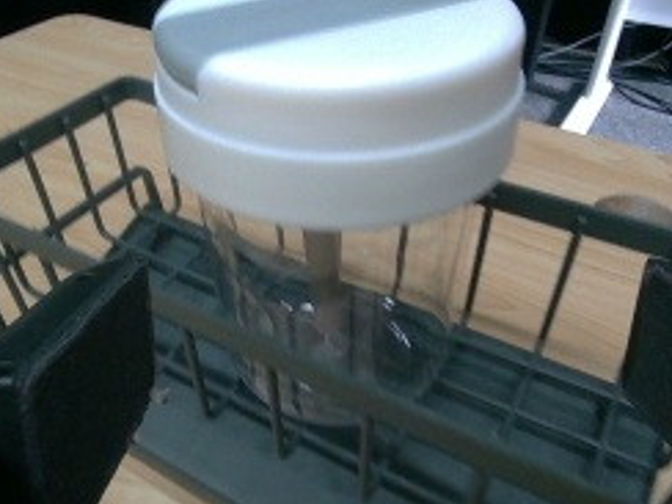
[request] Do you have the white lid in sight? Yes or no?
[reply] yes
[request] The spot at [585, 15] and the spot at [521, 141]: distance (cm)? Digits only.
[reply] 173.5
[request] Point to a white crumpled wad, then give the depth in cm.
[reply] not in view
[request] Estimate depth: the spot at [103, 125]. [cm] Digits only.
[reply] 42.3
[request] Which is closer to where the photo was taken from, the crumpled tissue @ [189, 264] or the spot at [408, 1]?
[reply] not in the image
